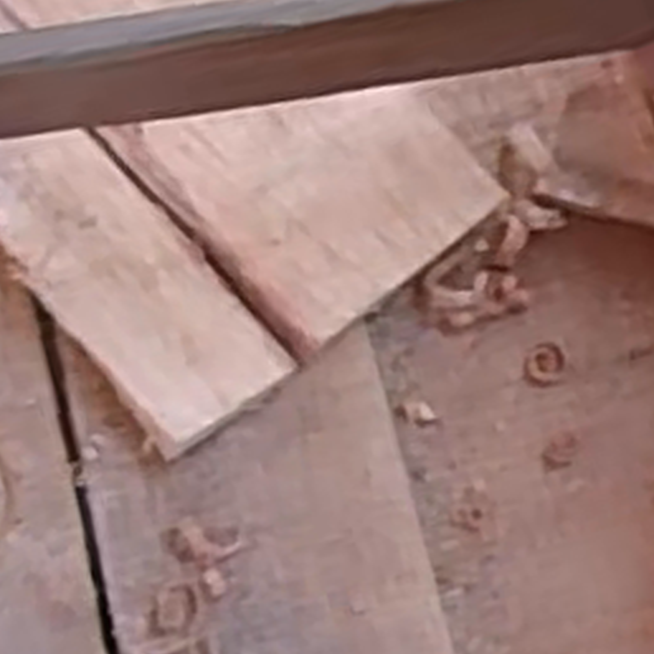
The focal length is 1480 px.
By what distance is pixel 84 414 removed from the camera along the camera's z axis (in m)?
0.33

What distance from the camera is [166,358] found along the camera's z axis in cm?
32.4

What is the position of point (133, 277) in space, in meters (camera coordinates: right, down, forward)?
(-0.043, -0.011, 0.329)

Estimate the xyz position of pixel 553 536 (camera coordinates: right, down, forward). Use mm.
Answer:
(51, 47, 337)

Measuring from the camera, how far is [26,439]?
1.071 feet

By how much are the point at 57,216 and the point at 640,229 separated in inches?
5.43

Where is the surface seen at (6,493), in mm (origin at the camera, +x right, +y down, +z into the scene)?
(-70, 36, 322)

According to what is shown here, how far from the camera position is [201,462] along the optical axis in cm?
33.1

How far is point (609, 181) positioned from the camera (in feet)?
1.16

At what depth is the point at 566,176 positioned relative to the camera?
0.35 metres

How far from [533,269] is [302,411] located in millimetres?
67

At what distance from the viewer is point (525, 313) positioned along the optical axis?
35.3 centimetres

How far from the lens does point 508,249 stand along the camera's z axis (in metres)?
0.35

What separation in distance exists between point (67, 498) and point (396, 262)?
9.0cm

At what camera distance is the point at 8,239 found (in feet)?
1.08
